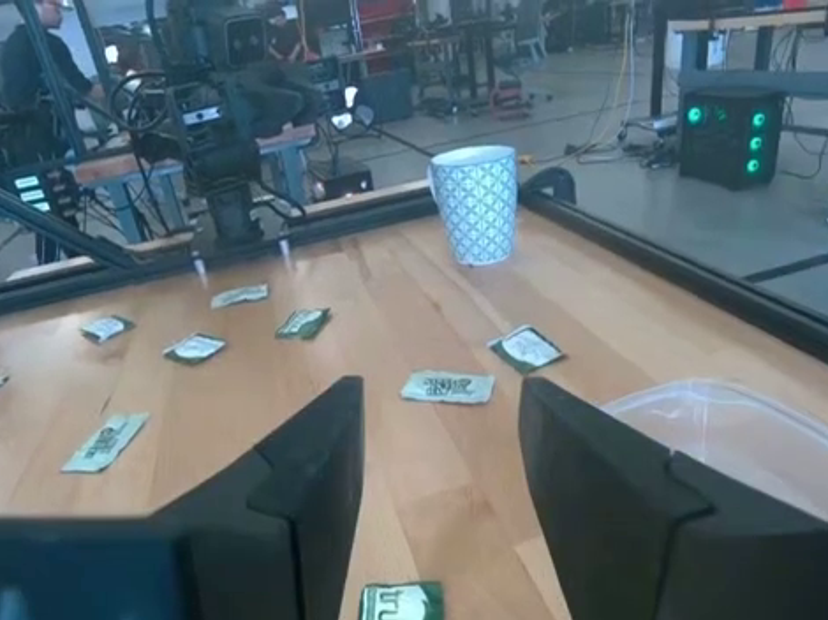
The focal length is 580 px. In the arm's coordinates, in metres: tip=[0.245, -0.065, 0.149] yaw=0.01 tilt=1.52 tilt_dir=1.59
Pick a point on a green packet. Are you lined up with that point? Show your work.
Green packet: pixel (400, 608)
Spot straight below the gripper: below the picture
Offset right in the picture ≈ -0.028 m
Offset up in the picture ≈ 0.076 m
Picture right, in the arm's axes = (cos(yaw), sin(yaw)) = (cos(0.01), sin(0.01)) = (1.000, 0.010)
Picture up, in the arm's axes = (-sin(yaw), cos(yaw)) = (-0.010, 1.000)
Move = offset right × picture right + offset up × picture up = -0.028 × (1.000, 0.010) + 0.076 × (-0.010, 1.000) = (-0.029, 0.076) m
Goal = tip + move = (0.245, -0.065) + (-0.029, 0.076) = (0.216, 0.011) m
Length of the move = √((-0.029)² + 0.076²) = 0.081 m
Lined up (within 0.02 m)? 0.081 ≥ 0.02, so no
